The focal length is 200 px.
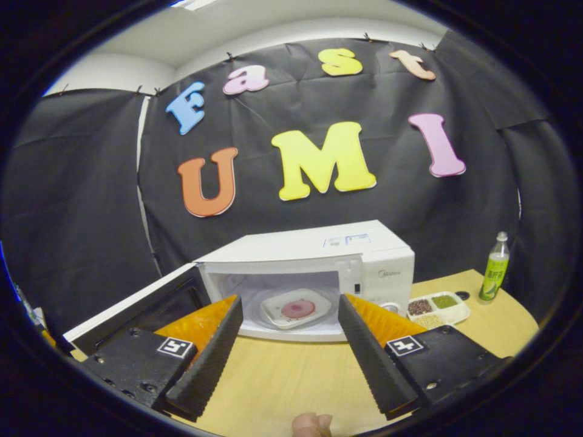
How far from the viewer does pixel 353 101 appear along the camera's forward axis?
61.1cm

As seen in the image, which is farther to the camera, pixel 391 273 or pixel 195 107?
pixel 195 107

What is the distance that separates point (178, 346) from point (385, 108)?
34.05 inches

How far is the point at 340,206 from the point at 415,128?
46.0 centimetres

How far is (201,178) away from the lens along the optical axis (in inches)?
29.97

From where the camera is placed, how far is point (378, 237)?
14.56 inches

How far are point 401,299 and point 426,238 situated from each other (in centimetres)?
43.2

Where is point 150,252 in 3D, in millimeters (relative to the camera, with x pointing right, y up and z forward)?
(-662, -180, 728)

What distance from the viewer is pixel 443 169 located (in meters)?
0.528

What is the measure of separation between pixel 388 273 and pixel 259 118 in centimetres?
78.0

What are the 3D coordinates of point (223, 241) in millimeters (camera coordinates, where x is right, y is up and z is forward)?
(-289, -112, 782)

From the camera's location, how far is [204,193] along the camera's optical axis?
0.764 metres

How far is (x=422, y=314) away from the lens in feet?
1.161

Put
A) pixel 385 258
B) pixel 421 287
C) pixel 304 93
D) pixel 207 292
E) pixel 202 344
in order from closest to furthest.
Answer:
pixel 202 344, pixel 385 258, pixel 207 292, pixel 421 287, pixel 304 93

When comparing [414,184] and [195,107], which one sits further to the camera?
[195,107]

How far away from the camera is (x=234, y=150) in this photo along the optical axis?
2.421 feet

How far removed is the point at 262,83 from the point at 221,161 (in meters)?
0.464

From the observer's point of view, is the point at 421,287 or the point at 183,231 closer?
the point at 421,287

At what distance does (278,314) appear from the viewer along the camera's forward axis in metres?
0.425

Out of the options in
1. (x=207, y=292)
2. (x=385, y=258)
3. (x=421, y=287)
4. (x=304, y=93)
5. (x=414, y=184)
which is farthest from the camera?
(x=304, y=93)

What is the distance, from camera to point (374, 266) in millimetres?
266

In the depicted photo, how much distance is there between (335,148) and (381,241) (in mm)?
464

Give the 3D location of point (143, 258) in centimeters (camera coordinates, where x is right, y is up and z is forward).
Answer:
(-71.2, -21.7, 71.9)
